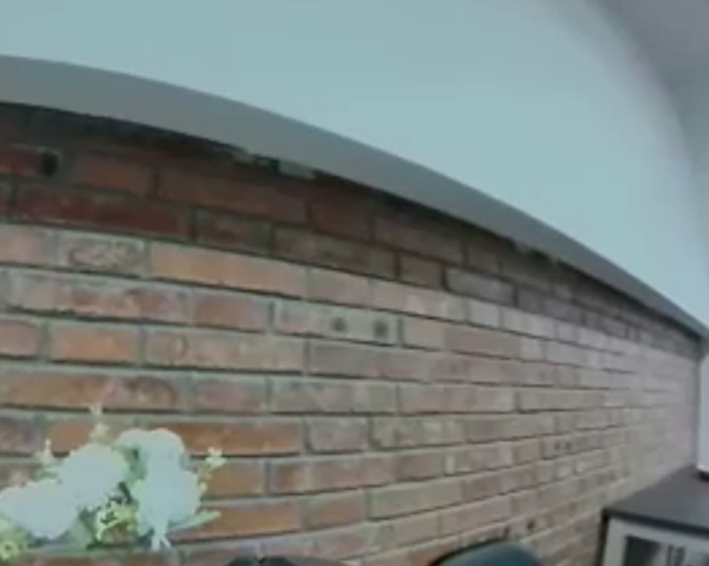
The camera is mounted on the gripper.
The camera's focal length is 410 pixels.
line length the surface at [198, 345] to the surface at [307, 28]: 466mm
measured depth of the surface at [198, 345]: 508mm
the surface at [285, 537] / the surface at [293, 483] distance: 83mm
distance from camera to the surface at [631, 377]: 1344mm
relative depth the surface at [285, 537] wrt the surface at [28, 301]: 127mm
